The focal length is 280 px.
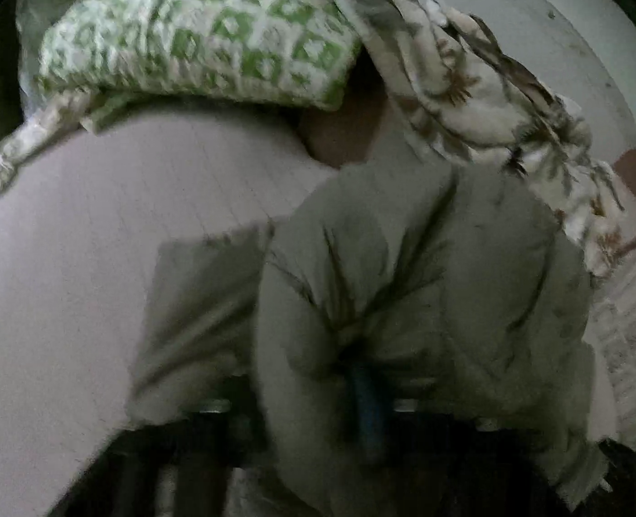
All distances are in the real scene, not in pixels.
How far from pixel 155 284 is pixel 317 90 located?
24.5 centimetres

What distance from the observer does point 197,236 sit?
0.764ft

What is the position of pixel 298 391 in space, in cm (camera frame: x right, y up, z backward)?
(-0.6, -4.5, -8.7)

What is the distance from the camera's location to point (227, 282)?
5.75 inches

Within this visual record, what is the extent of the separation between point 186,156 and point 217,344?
9.71 inches

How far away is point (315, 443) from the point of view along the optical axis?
0.077m

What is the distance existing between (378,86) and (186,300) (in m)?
0.344

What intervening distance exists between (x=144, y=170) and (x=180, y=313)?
0.694 ft

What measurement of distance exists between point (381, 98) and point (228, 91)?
19.7 centimetres

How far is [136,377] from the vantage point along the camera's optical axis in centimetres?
11.0

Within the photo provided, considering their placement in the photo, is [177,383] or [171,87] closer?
[177,383]

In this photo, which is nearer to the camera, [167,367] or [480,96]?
[167,367]

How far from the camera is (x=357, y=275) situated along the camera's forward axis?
11.1cm

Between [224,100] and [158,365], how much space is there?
399mm

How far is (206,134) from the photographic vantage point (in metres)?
0.315

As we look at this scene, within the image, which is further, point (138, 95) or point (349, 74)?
point (138, 95)

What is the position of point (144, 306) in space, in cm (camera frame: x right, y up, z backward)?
(-13.0, -3.4, -17.7)

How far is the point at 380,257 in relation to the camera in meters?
0.113

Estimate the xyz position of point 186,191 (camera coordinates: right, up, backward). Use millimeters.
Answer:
(-132, 70, -256)

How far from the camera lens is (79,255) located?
0.176 m

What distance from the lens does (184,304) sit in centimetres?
13.2

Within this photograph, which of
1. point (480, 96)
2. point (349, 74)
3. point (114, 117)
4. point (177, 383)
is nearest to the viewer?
point (177, 383)

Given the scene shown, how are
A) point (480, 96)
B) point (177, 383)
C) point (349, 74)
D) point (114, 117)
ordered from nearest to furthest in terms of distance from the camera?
1. point (177, 383)
2. point (349, 74)
3. point (114, 117)
4. point (480, 96)
